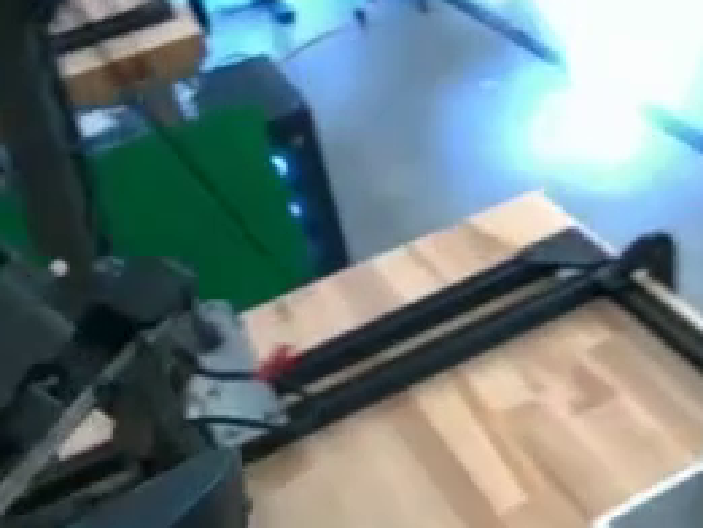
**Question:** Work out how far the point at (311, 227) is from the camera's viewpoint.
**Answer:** 204.0 centimetres

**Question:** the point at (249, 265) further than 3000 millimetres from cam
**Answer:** no

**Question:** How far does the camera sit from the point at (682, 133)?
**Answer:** 250.9 centimetres

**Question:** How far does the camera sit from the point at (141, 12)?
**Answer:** 162.5 centimetres

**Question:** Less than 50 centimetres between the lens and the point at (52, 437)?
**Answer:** yes

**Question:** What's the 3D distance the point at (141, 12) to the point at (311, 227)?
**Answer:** 60.9 centimetres

